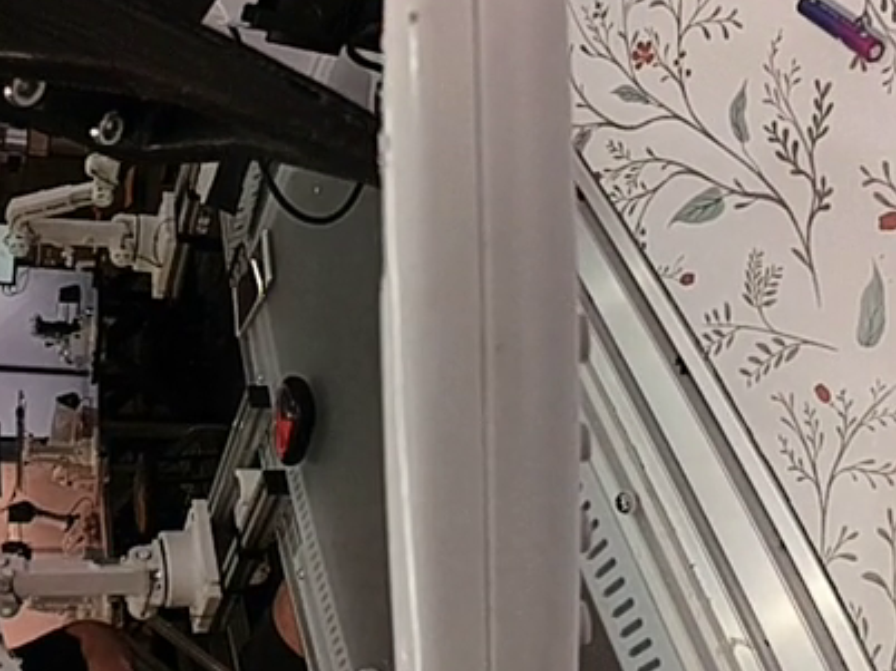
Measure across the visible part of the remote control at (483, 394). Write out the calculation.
Real size ≈ 1.6 cm
Edge pixels: (382, 396), (578, 393)
Apparent size = √((578 − 382)² + (396 − 393)²) = 196 px
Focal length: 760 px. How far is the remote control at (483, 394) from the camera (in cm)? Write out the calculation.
Depth = focal length × real size ÷ apparent size = 760 × 1.6 ÷ 196 = 6.2 cm
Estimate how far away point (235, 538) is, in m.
0.86
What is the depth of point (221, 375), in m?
3.44
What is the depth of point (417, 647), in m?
0.06
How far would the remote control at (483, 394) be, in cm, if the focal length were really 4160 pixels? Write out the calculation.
Depth = focal length × real size ÷ apparent size = 4160 × 1.6 ÷ 196 = 34.0 cm
